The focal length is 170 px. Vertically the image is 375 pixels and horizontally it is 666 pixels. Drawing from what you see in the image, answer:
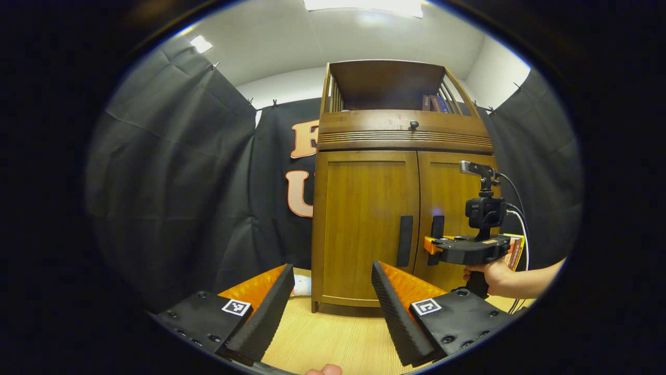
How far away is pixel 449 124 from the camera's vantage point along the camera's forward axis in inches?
14.90

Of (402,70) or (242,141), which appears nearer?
(402,70)

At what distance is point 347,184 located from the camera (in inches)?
17.23

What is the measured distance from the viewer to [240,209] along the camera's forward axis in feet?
3.07

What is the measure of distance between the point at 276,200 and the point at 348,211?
2.499 feet

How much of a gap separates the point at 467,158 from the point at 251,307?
0.56 m

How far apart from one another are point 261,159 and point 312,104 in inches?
23.56

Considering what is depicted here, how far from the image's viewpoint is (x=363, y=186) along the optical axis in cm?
42.8

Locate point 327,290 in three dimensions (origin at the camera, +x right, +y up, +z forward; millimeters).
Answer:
(-15, -355, 430)

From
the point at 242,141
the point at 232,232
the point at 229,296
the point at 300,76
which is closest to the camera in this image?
the point at 229,296

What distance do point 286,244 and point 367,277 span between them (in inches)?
30.13

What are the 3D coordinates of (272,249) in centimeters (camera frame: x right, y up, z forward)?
(-40.3, -46.3, 102.0)

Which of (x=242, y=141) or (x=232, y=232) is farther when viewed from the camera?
(x=242, y=141)

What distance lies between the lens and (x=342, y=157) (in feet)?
1.47

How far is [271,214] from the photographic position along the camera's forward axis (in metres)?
1.06

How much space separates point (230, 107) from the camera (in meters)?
0.82

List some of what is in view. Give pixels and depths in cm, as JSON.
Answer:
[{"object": "wooden shoe cabinet", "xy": [363, 171], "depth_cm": 43.2}, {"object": "small knob", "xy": [414, 125], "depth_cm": 39.5}]

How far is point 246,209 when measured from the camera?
974 mm
